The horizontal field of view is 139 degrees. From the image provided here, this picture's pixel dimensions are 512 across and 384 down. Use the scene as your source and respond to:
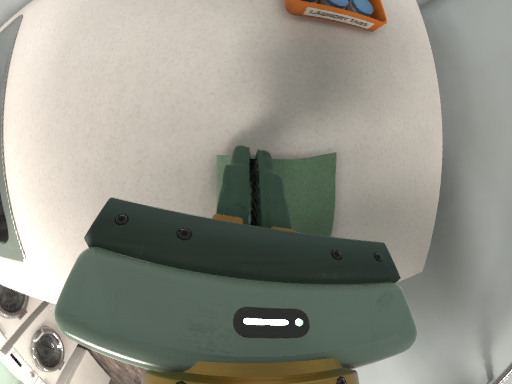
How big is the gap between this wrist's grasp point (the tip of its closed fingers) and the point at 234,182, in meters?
0.05

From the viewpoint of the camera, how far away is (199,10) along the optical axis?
0.18m

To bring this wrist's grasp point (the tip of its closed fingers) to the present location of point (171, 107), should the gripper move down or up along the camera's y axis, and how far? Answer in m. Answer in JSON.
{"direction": "up", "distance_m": 0.071}

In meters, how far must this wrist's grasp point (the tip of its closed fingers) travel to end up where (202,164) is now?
0.09

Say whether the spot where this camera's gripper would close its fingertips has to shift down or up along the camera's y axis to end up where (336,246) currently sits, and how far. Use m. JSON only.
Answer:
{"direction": "down", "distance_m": 0.043}

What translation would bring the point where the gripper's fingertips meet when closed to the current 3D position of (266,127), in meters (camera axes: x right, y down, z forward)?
(0.016, -0.048, 0.075)

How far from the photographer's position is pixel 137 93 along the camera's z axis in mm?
198

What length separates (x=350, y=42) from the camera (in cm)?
21.3

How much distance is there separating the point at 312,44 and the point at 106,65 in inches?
10.21

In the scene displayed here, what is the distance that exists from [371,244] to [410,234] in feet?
1.01

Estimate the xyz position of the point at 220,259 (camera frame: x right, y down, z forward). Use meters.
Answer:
(-0.010, 0.019, 0.055)

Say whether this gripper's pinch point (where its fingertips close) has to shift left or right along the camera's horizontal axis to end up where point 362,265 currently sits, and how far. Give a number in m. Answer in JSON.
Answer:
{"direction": "right", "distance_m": 0.042}

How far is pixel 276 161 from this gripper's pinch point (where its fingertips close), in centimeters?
8.4

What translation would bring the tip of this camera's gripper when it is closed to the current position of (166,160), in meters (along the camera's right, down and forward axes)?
(-0.096, -0.012, 0.068)

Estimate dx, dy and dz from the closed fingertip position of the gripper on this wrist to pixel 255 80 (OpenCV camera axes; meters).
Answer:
(0.004, -0.102, 0.062)

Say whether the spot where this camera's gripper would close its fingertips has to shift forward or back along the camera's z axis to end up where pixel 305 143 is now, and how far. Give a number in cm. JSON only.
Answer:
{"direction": "forward", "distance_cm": 8.4}

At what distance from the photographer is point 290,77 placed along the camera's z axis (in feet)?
0.71

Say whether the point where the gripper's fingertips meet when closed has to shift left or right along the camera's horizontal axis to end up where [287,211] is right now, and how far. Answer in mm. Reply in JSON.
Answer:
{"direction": "right", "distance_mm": 19}

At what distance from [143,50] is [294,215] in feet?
0.90

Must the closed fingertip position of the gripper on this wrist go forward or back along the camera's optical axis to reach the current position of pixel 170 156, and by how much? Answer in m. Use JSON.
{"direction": "forward", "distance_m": 0.068}
